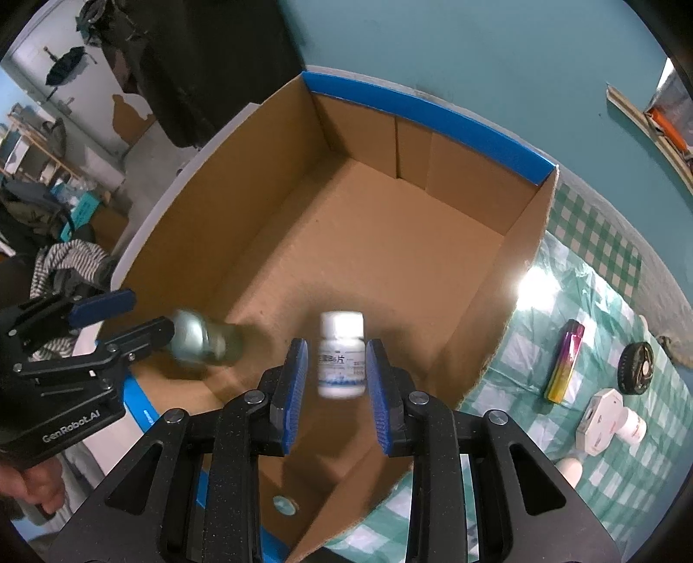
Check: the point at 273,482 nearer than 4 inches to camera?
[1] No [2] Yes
1

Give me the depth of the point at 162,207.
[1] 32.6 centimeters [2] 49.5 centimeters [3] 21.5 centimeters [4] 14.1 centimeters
1

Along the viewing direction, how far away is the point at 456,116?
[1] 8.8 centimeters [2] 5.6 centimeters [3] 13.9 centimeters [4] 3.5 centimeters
3

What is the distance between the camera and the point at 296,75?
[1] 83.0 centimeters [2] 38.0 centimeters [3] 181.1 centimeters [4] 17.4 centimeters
1

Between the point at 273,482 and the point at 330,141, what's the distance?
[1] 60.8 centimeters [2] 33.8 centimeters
2

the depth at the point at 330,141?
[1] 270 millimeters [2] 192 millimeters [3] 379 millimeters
1

